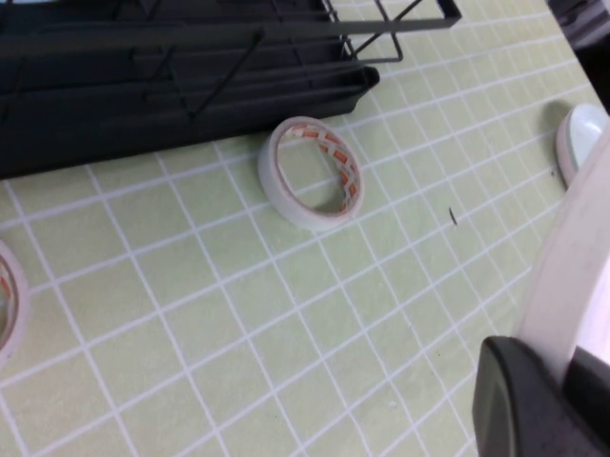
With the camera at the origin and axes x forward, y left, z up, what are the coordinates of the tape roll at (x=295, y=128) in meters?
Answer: (0.463, 0.004, 0.088)
